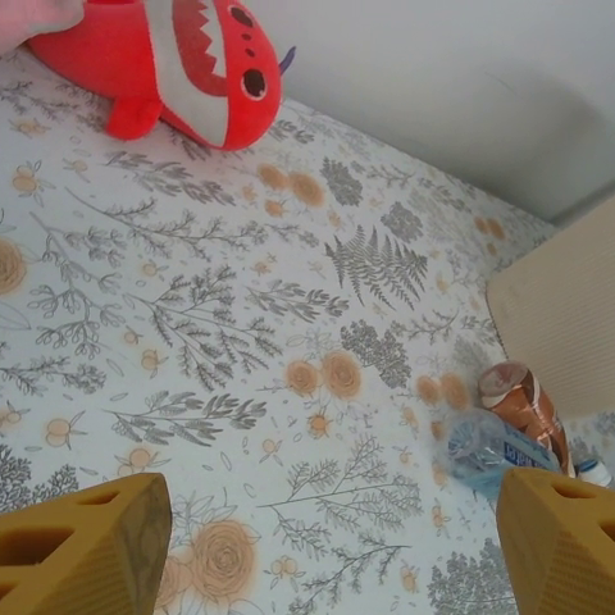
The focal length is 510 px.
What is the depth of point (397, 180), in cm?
62.6
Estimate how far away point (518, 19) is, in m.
0.58
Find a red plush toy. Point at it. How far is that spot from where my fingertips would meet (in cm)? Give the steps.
Where the fingertips would meet: at (334, 495), depth ~ 9.3 cm
Red plush toy: at (188, 63), depth ~ 36.3 cm
Ahead = object depth - fingertip depth = 36.3 - 9.3 = 27.0 cm
Right of the fingertips ~ -10.0 cm
Down from the fingertips ~ -21.2 cm
Total distance = sqrt(ahead**2 + right**2 + down**2) = sqrt(27.0**2 + (-10.0)**2 + (-21.2)**2) = 35.8 cm
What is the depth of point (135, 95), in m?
0.37
